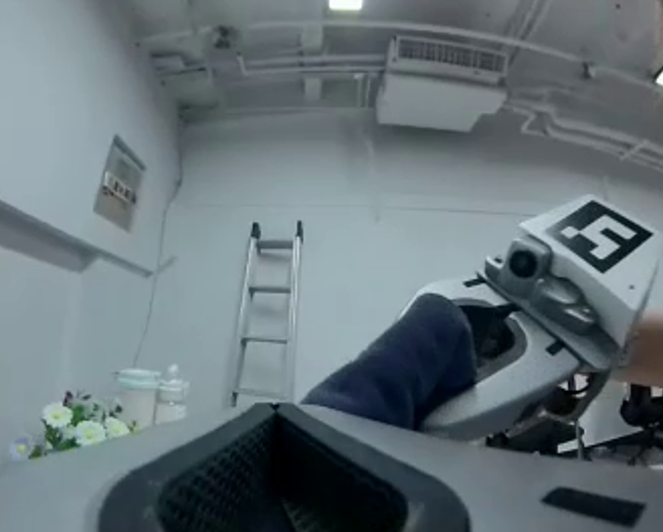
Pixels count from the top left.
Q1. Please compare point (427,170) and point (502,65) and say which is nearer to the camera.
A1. Point (502,65).

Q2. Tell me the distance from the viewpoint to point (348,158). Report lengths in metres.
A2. 2.69 meters.

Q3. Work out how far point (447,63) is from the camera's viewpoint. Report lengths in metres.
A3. 2.03 meters.

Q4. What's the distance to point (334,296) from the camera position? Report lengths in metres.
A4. 2.37 meters.

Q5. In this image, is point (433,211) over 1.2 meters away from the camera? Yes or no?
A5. Yes.

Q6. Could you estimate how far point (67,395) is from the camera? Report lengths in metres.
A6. 0.30 meters.

